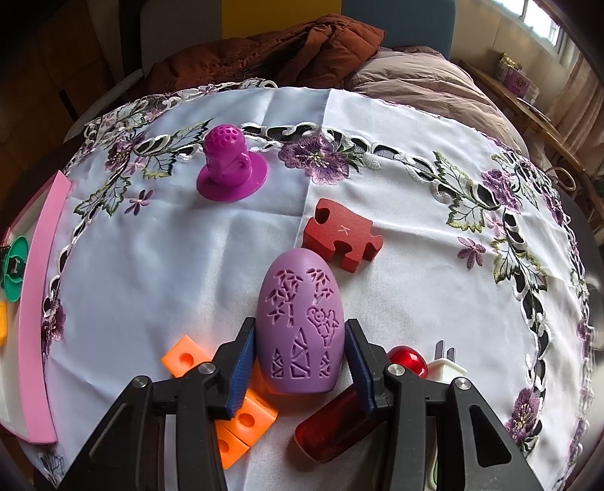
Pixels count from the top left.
Q1. Is the lilac egg seen at 300,321 narrow enough for fingers limited to a 2.8 cm opening?
A1. no

Q2. which direction does the lilac egg seen at 300,321 need to be dragged to reach the white plug seen at 445,368, right or left?
A2. right

